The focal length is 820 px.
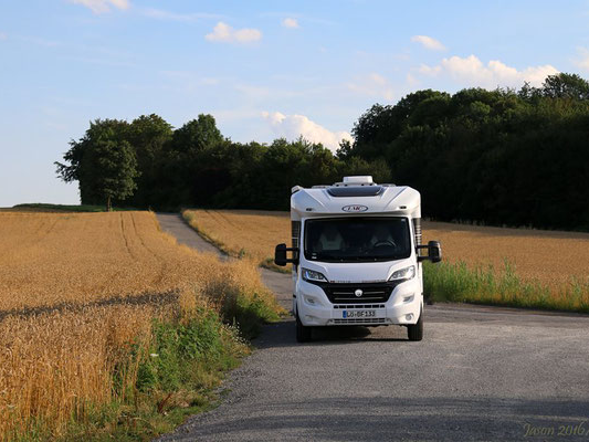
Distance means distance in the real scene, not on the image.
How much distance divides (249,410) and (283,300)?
15.9 metres

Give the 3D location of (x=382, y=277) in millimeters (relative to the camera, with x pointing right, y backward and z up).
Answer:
(1607, -14956, -1035)

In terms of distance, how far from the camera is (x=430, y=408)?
363 inches

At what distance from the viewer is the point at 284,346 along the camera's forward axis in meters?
15.1

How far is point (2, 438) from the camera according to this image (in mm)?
7351

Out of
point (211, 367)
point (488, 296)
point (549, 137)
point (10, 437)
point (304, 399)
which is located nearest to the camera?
point (10, 437)

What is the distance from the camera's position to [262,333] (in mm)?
17179

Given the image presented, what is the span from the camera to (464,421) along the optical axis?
27.9ft

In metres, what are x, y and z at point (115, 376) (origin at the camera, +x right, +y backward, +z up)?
(-2.18, -9.98, -1.89)

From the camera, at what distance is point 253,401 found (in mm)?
9947

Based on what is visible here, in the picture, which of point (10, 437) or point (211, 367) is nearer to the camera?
point (10, 437)

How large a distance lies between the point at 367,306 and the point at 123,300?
18.2 feet

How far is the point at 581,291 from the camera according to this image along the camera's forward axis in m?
23.9

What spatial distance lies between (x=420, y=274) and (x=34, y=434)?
9467mm

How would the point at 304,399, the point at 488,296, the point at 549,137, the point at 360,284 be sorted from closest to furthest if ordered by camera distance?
the point at 304,399, the point at 360,284, the point at 488,296, the point at 549,137

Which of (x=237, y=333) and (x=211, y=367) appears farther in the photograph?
(x=237, y=333)

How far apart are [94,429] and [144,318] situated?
3.69 meters

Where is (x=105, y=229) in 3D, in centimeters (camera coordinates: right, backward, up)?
(-1644, -7119, -72)

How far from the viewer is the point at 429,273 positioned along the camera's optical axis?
1075 inches

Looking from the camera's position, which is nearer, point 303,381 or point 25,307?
point 303,381

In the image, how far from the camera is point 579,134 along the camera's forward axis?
74.2m

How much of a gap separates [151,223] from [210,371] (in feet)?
223

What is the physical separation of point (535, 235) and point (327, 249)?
46.5m
